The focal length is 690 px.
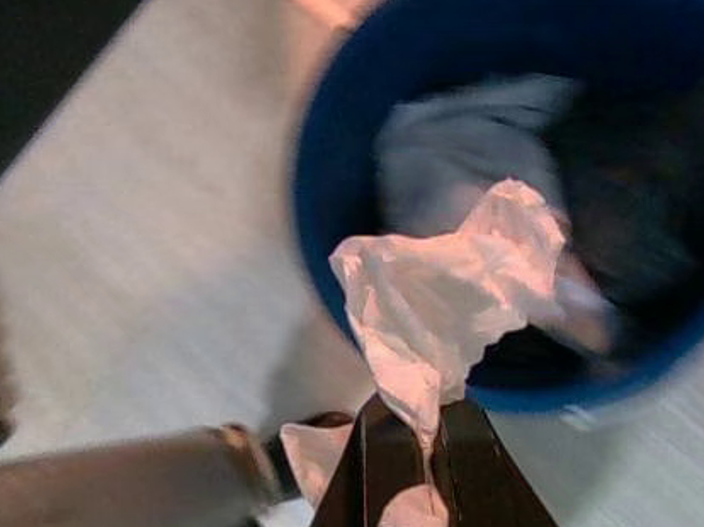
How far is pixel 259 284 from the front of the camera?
74.8 cm

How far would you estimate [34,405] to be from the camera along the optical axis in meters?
0.819

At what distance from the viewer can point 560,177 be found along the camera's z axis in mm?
505

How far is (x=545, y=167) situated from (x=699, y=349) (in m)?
0.190

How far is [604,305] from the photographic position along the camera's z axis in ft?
1.506

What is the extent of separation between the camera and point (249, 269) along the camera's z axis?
0.755 meters

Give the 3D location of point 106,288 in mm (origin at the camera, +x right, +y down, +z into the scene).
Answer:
(-288, 29, 805)

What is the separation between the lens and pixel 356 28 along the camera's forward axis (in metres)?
0.433

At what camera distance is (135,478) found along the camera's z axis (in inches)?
13.53

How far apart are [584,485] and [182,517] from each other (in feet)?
1.293

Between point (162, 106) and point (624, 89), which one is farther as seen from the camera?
point (162, 106)

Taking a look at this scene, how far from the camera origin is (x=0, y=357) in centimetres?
83.3

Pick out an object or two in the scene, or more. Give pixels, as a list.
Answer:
- crumpled white tissue (454, 296)

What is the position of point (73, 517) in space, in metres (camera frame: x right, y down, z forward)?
(-0.123, 0.112, 0.295)

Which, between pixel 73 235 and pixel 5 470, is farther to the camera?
pixel 73 235

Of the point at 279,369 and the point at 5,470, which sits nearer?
the point at 5,470

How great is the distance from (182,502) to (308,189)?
0.209 m

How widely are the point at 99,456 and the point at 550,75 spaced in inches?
16.13
